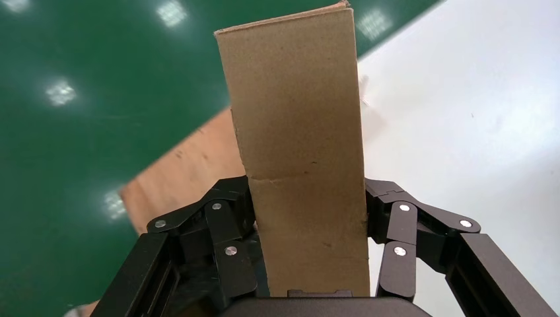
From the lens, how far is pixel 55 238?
1.996ft

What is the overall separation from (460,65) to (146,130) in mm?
640

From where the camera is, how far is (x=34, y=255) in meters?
0.612

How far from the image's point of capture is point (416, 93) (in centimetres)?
54.9

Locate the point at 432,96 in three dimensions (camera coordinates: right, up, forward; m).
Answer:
(0.292, 0.127, 0.550)

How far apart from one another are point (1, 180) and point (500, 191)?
1023mm

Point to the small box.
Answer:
[297, 144]

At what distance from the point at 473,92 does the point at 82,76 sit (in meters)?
0.800

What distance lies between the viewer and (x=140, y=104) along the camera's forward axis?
1.963 ft

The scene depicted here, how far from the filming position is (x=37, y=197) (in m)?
0.613

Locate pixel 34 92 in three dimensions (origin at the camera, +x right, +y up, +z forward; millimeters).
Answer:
(-535, 152, 617)

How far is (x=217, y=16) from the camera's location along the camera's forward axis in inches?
23.11

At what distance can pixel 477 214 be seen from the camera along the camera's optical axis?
0.536 m

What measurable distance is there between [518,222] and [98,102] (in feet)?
2.842

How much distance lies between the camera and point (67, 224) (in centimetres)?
60.7
